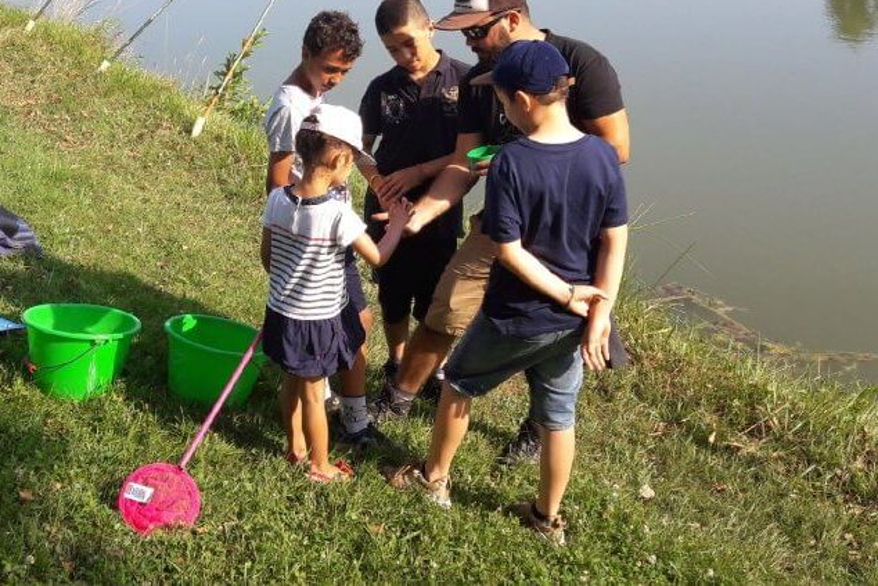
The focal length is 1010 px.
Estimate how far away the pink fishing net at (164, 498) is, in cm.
277.7
